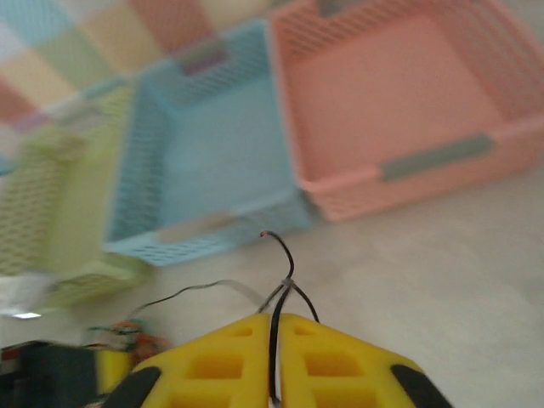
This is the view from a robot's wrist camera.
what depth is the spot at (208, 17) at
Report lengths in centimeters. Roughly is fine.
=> 46 cm
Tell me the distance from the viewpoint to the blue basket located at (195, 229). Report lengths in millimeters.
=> 299 mm
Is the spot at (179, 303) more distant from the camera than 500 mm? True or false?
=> false
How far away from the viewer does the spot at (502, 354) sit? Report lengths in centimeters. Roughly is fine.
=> 24 cm
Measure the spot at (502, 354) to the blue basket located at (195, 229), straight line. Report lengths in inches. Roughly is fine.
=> 10 in
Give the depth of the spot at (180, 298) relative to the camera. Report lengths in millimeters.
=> 368 mm
